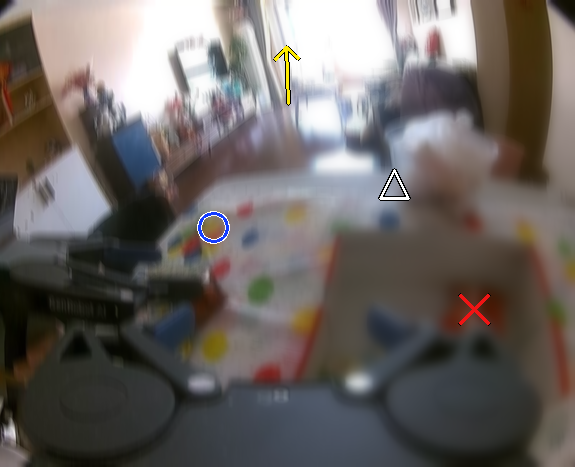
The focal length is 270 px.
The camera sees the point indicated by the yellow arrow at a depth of 147.9 inches.
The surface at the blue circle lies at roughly 23.5 inches from the camera.
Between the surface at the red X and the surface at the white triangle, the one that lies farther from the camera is the surface at the white triangle.
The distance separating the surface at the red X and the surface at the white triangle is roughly 15.0 inches.
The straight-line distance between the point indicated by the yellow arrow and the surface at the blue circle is 183.4 inches.
